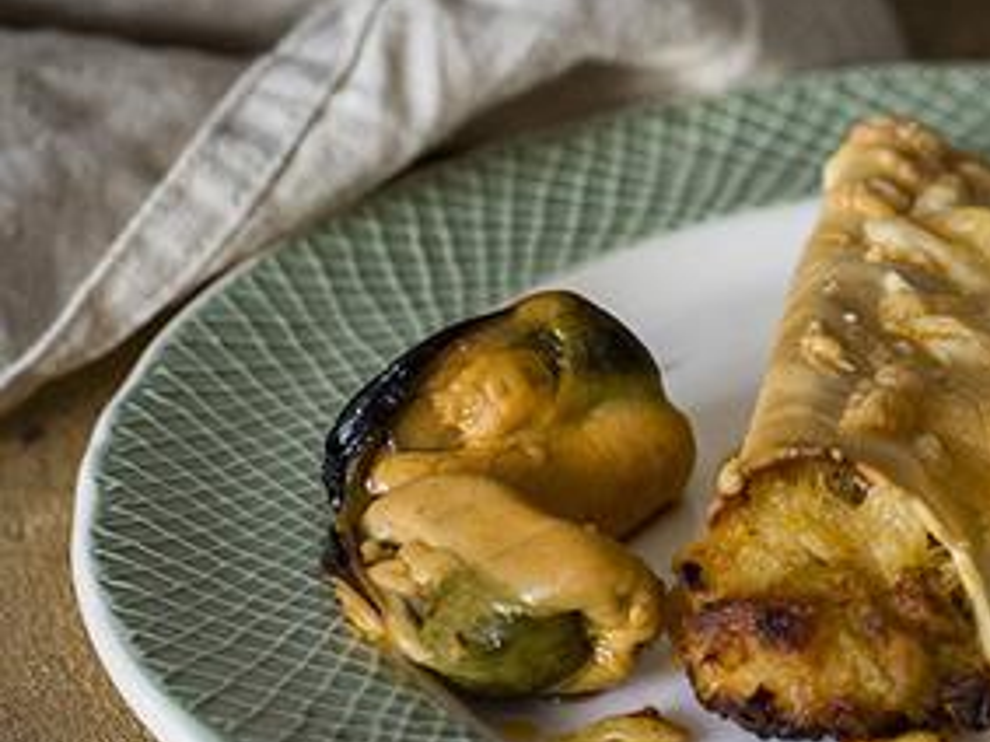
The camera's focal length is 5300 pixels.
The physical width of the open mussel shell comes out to 3.9cm.
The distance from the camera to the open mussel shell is 65.4cm.
